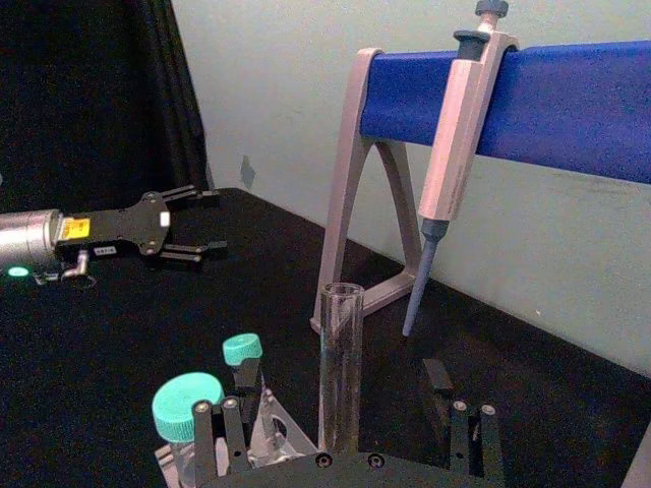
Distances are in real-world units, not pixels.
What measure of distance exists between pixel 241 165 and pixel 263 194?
95 mm

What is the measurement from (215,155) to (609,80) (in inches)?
34.09

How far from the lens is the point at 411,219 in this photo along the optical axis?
0.461m

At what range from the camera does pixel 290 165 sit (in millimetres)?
713

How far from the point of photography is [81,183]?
34.65 inches

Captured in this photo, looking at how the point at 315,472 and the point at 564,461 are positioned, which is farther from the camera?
the point at 564,461

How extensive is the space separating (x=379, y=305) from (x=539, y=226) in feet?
0.608

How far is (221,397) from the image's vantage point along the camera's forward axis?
20.2 centimetres

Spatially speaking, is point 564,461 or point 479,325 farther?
point 479,325

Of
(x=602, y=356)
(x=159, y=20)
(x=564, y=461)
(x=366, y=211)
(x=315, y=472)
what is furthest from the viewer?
(x=159, y=20)

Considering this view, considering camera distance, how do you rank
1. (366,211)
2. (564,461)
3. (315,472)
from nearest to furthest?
(315,472) → (564,461) → (366,211)

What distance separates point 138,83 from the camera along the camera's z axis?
898 mm

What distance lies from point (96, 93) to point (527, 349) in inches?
36.51

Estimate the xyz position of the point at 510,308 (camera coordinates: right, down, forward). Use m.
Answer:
(0.207, 0.071, 0.441)

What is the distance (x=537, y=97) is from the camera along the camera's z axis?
237 millimetres

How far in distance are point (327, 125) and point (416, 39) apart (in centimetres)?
19.9

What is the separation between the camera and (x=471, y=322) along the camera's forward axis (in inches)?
16.93

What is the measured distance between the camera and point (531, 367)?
0.365 m

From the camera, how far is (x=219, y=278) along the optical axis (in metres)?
0.551

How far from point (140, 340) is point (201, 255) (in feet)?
0.487

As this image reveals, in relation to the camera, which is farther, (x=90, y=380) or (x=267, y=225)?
(x=267, y=225)

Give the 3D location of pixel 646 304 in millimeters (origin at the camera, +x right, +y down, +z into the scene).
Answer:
(273, 51, 334)

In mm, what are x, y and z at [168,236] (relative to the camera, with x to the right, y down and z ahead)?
(-147, -8, 380)
